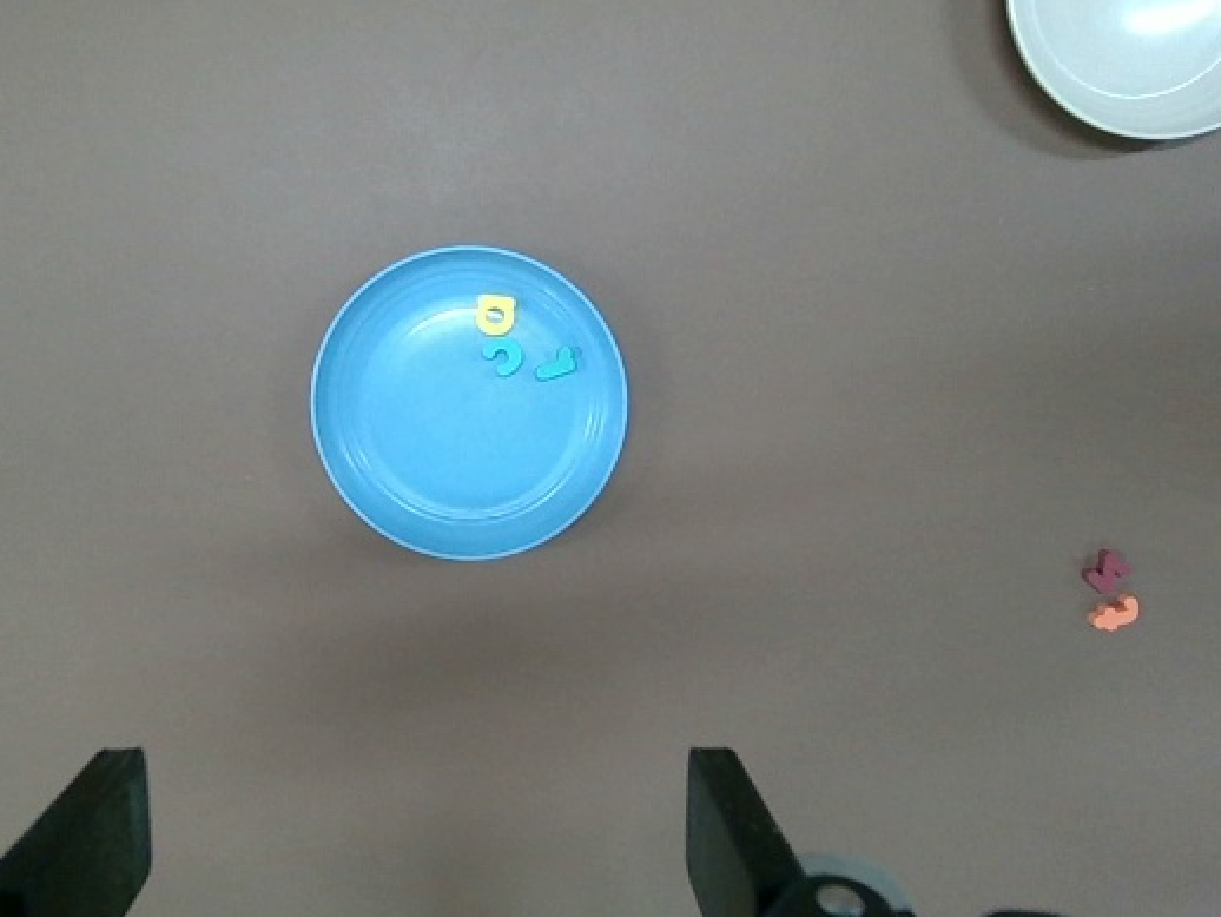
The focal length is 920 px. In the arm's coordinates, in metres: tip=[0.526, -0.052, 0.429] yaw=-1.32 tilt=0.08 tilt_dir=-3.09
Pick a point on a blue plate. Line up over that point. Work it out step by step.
Blue plate: pixel (467, 411)
Spot straight below the gripper: (473, 409)
Gap right in the image ≈ -0.003 m
Gap up in the image ≈ -0.001 m
Image right, in the arm's axes = (cos(yaw), sin(yaw)) = (cos(-1.32), sin(-1.32)) = (0.248, -0.969)
Image up, in the arm's axes = (-sin(yaw), cos(yaw)) = (0.969, 0.248)
Move = gap right × image right + gap up × image up = -0.003 × (0.248, -0.969) + (-0.001) × (0.969, 0.248) = (-0.002, 0.003) m
Target = tip + move = (0.526, -0.052) + (-0.002, 0.003) = (0.524, -0.049) m
Length of the move = √((-0.002)² + 0.003²) = 0.004 m
Lined up to begin with (within 0.02 m)? 0.004 < 0.02, so yes
